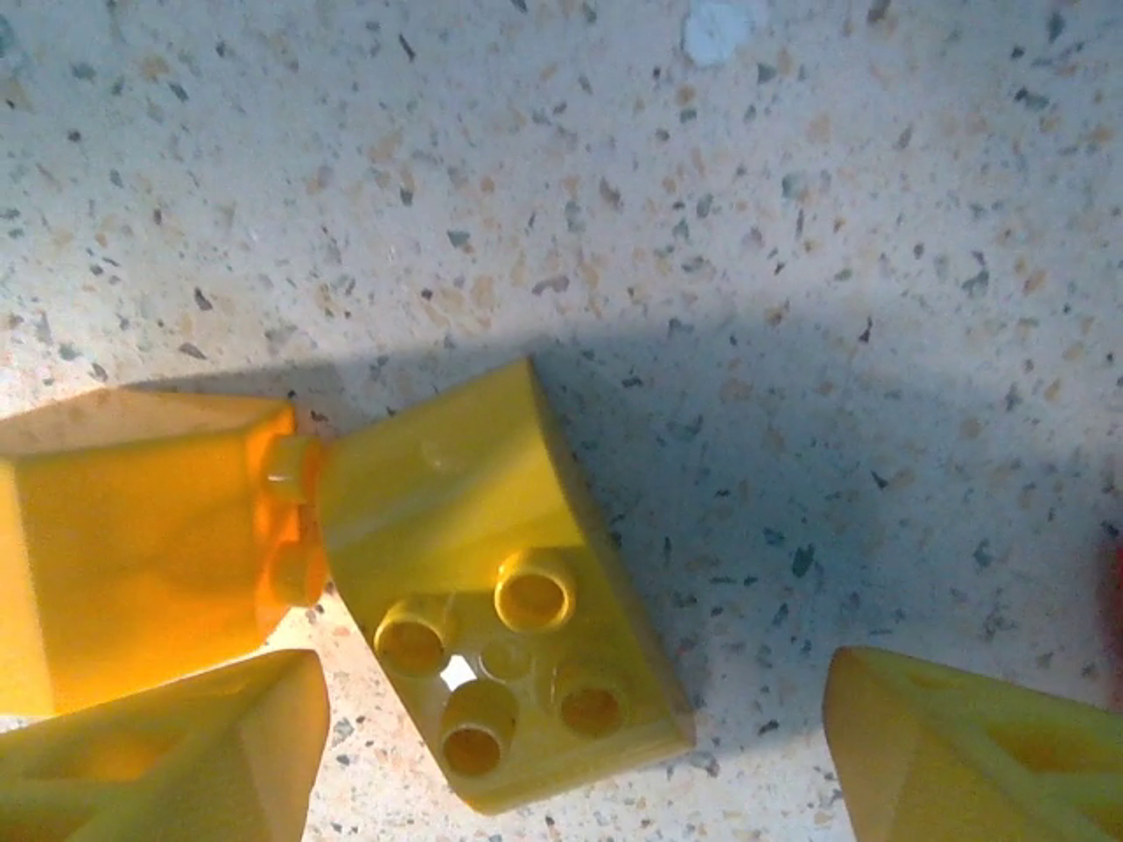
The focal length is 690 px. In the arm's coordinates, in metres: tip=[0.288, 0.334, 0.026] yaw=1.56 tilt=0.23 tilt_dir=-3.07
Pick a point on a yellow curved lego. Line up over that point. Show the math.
Yellow curved lego: at (500, 588)
Going straight down, the gripper lands at: (574, 683)
Error right in the image ≈ -0.008 m
Error up in the image ≈ 0.019 m
Image right, in the arm's axes = (cos(yaw), sin(yaw)) = (cos(1.56), sin(1.56)) = (0.011, 1.000)
Image up, in the arm's axes = (-sin(yaw), cos(yaw)) = (-1.000, 0.011)
Move = error right * image right + error up * image up = -0.008 * (0.011, 1.000) + 0.019 * (-1.000, 0.011) = (-0.019, -0.008) m
New position = tip + move = (0.288, 0.334) + (-0.019, -0.008) = (0.269, 0.326) m
Length of the move = sqrt((-0.019)^2 + (-0.008)^2) = 0.021 m
Lined up before the move (within 0.02 m)? 0.021 >= 0.02, so no
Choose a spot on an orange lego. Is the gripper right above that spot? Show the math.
Orange lego: at (143, 546)
Going straight down, the gripper lands at: (574, 683)
Error right in the image ≈ -0.049 m
Error up in the image ≈ 0.024 m
Image right, in the arm's axes = (cos(yaw), sin(yaw)) = (cos(1.56), sin(1.56)) = (0.011, 1.000)
Image up, in the arm's axes = (-sin(yaw), cos(yaw)) = (-1.000, 0.011)
Move = error right * image right + error up * image up = -0.049 * (0.011, 1.000) + 0.024 * (-1.000, 0.011) = (-0.025, -0.049) m
New position = tip + move = (0.288, 0.334) + (-0.025, -0.049) = (0.263, 0.285) m
Length of the move = sqrt((-0.025)^2 + (-0.049)^2) = 0.055 m
Lined up (within 0.02 m)? 0.055 >= 0.02, so no
